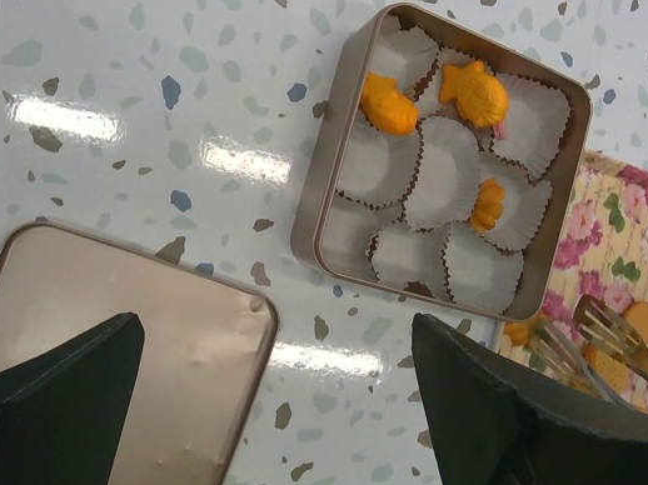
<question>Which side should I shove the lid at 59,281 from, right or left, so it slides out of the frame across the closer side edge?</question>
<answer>right</answer>
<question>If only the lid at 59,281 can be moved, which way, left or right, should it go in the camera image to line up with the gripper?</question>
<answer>right</answer>
